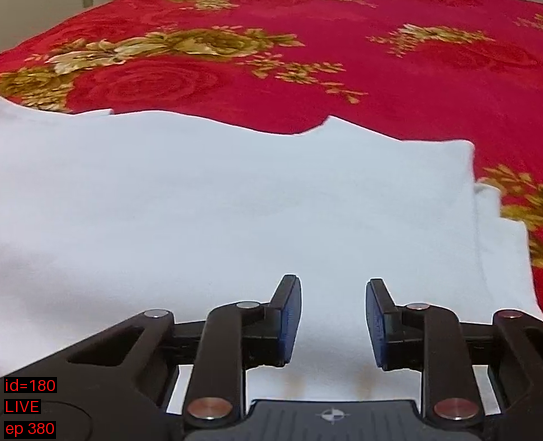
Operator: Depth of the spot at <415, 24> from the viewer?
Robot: 769 mm
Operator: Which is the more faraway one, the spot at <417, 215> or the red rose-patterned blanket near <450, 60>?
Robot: the red rose-patterned blanket near <450, 60>
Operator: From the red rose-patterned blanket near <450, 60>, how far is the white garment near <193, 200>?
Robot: 518 mm
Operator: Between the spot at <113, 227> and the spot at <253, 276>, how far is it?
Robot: 87 mm
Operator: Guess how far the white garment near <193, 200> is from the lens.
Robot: 264 mm
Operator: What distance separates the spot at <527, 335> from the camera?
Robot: 75 mm
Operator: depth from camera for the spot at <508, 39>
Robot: 734 mm
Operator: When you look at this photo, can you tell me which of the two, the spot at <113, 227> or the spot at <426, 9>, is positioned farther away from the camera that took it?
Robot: the spot at <426, 9>
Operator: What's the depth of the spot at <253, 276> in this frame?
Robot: 219 mm
